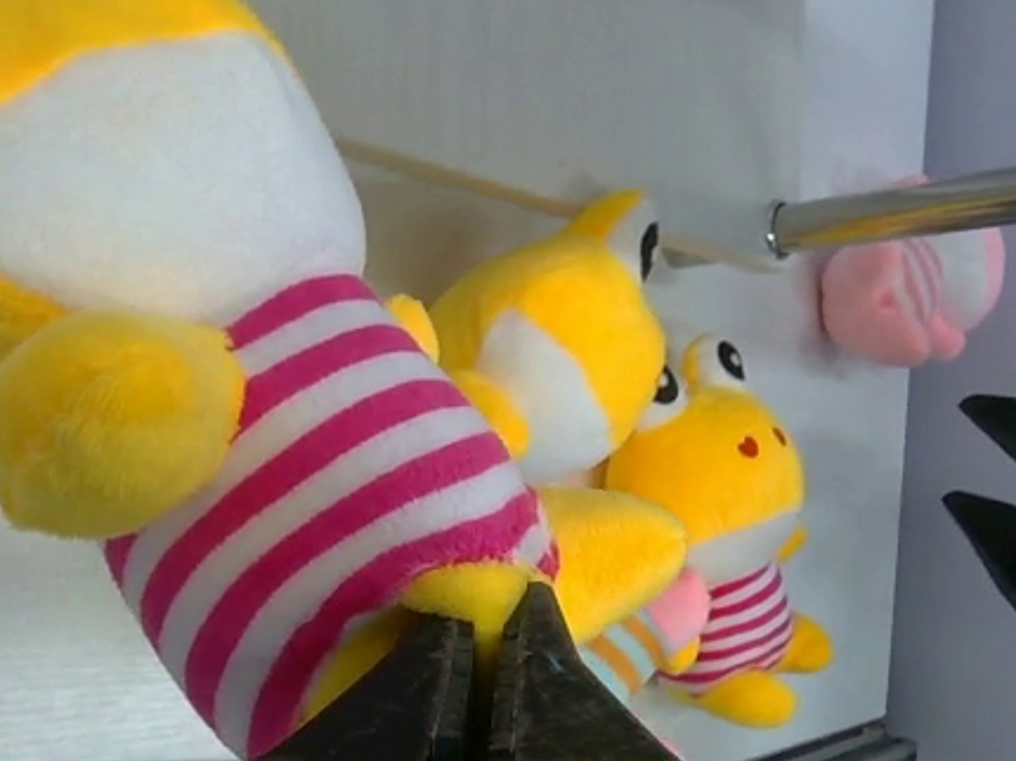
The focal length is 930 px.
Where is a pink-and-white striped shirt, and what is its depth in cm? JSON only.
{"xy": [367, 480], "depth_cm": 12.5}
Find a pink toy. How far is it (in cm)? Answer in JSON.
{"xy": [901, 303], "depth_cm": 61.2}
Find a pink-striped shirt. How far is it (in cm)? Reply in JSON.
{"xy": [750, 629], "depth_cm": 47.2}
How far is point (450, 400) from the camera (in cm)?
13.9
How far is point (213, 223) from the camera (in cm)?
13.3
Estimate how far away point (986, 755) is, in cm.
77.8
